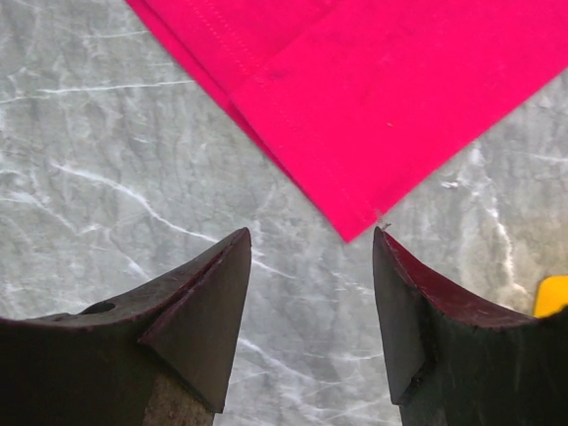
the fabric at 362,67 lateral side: right
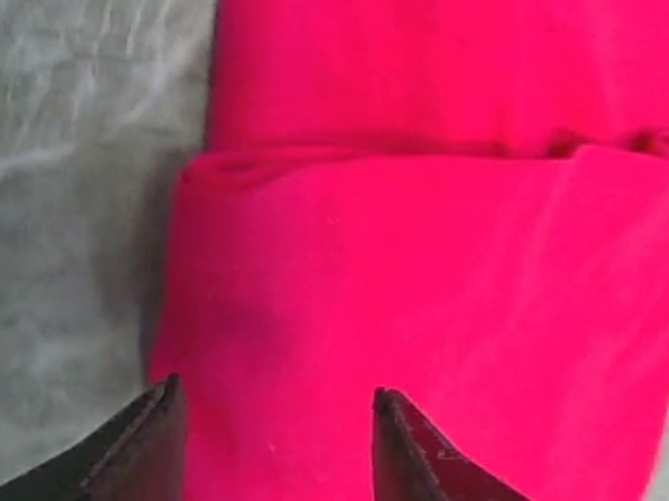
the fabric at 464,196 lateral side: right
